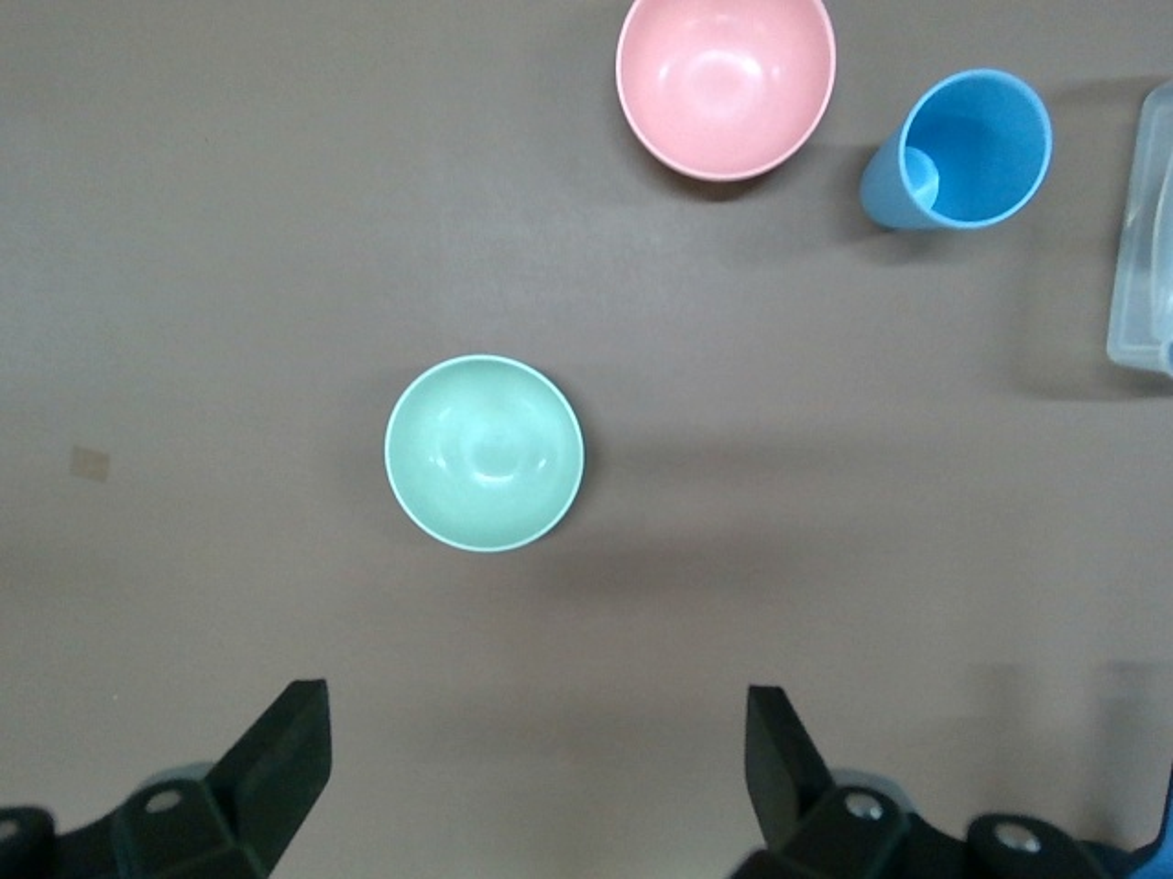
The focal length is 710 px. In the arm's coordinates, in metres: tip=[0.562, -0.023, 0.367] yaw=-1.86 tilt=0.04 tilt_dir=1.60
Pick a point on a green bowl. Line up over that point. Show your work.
Green bowl: pixel (486, 456)
Where the gripper would land: (591, 458)
Gap right in the picture: about -0.076 m
Gap up in the picture: about 0.004 m
Picture right, in the arm's axes = (cos(yaw), sin(yaw)) = (cos(-1.86), sin(-1.86)) = (-0.285, -0.958)
Picture up, in the arm's axes = (-sin(yaw), cos(yaw)) = (0.958, -0.285)
Move = gap right * picture right + gap up * picture up = -0.076 * (-0.285, -0.958) + 0.004 * (0.958, -0.285) = (0.025, 0.072) m
Target = tip + move = (0.562, -0.023) + (0.025, 0.072) = (0.587, 0.049) m
Length of the move = sqrt(0.025^2 + 0.072^2) = 0.076 m
Lined up to begin with (within 0.02 m)? 0.076 >= 0.02, so no
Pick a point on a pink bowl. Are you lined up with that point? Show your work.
Pink bowl: pixel (726, 81)
Where the gripper would land: (591, 458)
Gap right in the picture: about 0.095 m
Gap up in the picture: about 0.260 m
Picture right, in the arm's axes = (cos(yaw), sin(yaw)) = (cos(-1.86), sin(-1.86)) = (-0.285, -0.958)
Picture up, in the arm's axes = (-sin(yaw), cos(yaw)) = (0.958, -0.285)
Move = gap right * picture right + gap up * picture up = 0.095 * (-0.285, -0.958) + 0.260 * (0.958, -0.285) = (0.222, -0.165) m
Target = tip + move = (0.562, -0.023) + (0.222, -0.165) = (0.784, -0.188) m
Length of the move = sqrt(0.222^2 + (-0.165)^2) = 0.277 m
Lined up (within 0.02 m)? 0.277 >= 0.02, so no
